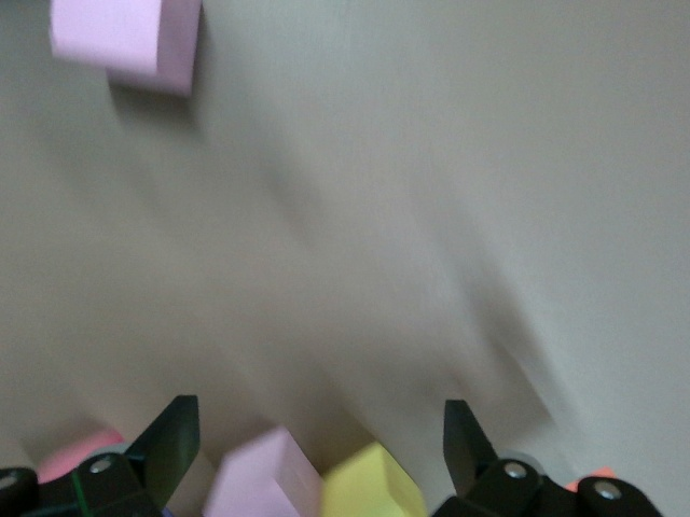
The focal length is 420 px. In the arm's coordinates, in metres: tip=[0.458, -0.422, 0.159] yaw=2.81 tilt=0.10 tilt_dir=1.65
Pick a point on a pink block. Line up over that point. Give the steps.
Pink block: pixel (142, 40)
Spot straight below the gripper: (327, 304)
Offset right in the picture ≈ -0.099 m
Offset up in the picture ≈ 0.175 m
Picture right, in the arm's axes = (cos(yaw), sin(yaw)) = (cos(2.81), sin(2.81)) = (-0.946, 0.326)
Picture up, in the arm's axes = (-sin(yaw), cos(yaw)) = (-0.326, -0.946)
Move = offset right × picture right + offset up × picture up = -0.099 × (-0.946, 0.326) + 0.175 × (-0.326, -0.946) = (0.037, -0.198) m
New position = tip + move = (0.458, -0.422) + (0.037, -0.198) = (0.495, -0.620) m
Distance to move = √(0.037² + (-0.198)²) = 0.201 m
Lined up before the move (within 0.02 m)? 0.201 ≥ 0.02, so no
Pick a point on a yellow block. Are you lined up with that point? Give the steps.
Yellow block: pixel (368, 485)
Spot straight below the gripper: (327, 304)
Offset right in the picture ≈ 0.028 m
Offset up in the picture ≈ -0.130 m
Picture right, in the arm's axes = (cos(yaw), sin(yaw)) = (cos(2.81), sin(2.81)) = (-0.946, 0.326)
Picture up, in the arm's axes = (-sin(yaw), cos(yaw)) = (-0.326, -0.946)
Move = offset right × picture right + offset up × picture up = 0.028 × (-0.946, 0.326) + (-0.130) × (-0.326, -0.946) = (0.016, 0.132) m
New position = tip + move = (0.458, -0.422) + (0.016, 0.132) = (0.474, -0.290) m
Distance to move = √(0.016² + 0.132²) = 0.133 m
Lined up (within 0.02 m)? 0.133 ≥ 0.02, so no
